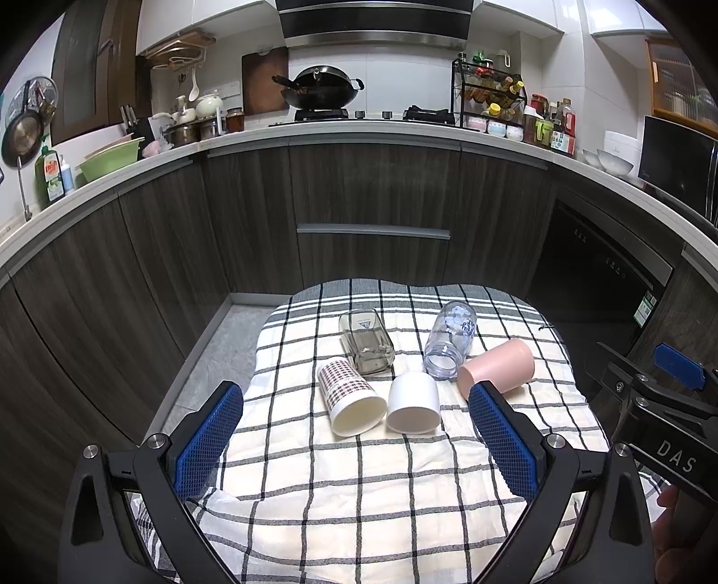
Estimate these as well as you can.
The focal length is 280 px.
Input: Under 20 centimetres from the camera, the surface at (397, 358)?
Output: No.
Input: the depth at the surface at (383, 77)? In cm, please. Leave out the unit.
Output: 105.2
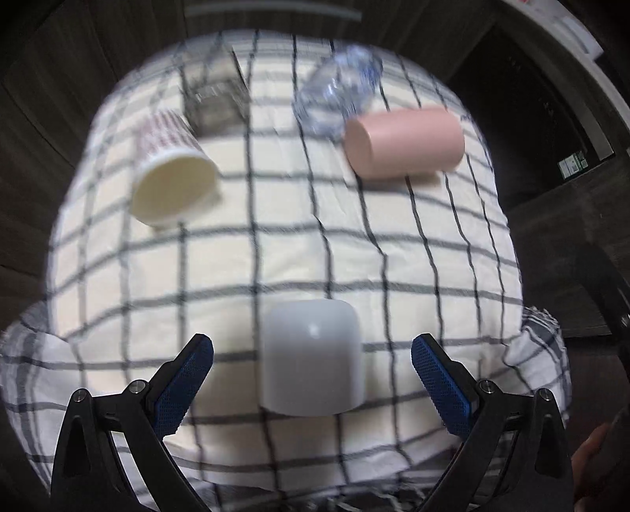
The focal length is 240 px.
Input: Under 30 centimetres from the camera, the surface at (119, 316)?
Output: Yes.
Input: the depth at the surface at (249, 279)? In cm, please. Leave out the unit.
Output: 18.7
